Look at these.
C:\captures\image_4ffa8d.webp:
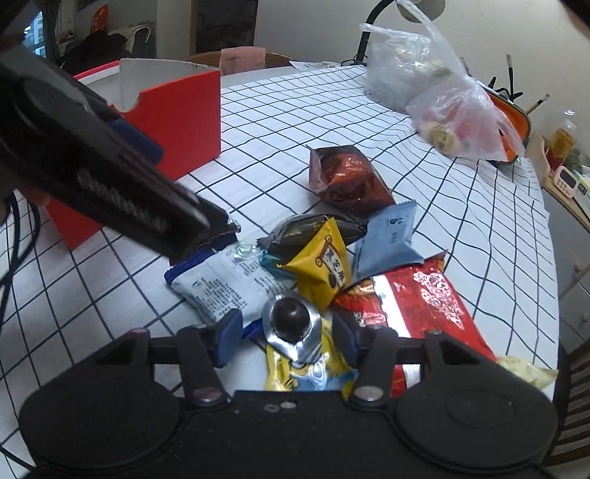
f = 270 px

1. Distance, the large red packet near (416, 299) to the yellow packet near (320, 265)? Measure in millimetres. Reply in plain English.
Close to 66mm.
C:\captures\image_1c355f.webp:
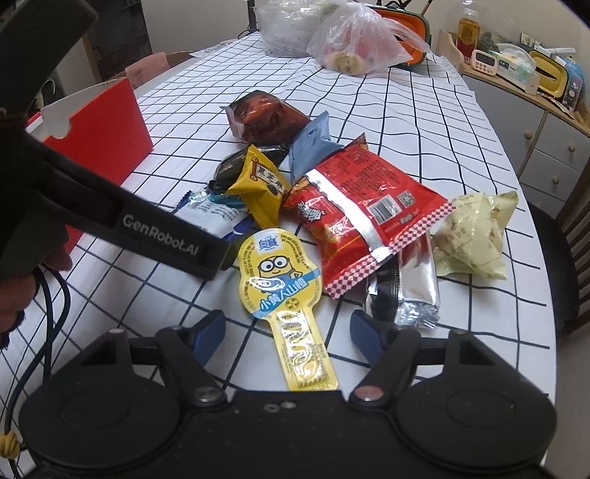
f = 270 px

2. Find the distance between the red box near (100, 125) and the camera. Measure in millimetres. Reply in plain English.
The depth is 218mm.
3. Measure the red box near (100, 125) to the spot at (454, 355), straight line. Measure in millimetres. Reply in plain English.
About 335mm, straight-line.
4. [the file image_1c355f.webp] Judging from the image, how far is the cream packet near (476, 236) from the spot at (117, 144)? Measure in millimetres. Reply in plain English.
My estimate is 351mm.
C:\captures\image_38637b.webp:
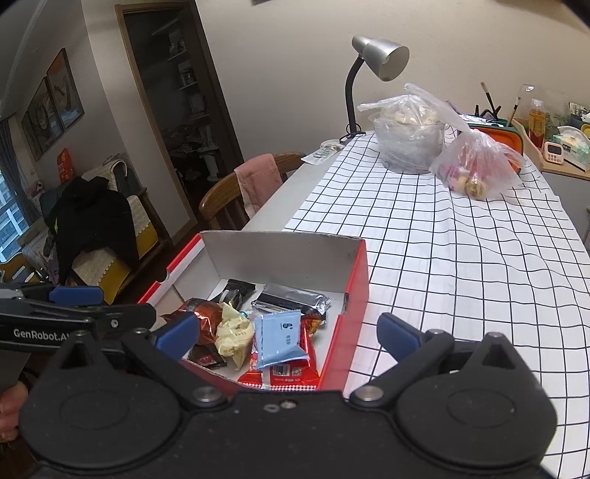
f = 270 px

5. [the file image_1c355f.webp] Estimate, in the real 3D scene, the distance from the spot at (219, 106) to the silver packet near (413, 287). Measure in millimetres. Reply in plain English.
Roughly 382mm in a straight line.
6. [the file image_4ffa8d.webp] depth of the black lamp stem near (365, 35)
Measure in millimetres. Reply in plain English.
650mm, roughly.
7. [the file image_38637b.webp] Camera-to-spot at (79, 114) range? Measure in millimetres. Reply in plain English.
Looks like 1608mm.
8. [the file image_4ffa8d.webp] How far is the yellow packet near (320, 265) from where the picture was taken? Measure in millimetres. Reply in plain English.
Somewhere near 169mm.
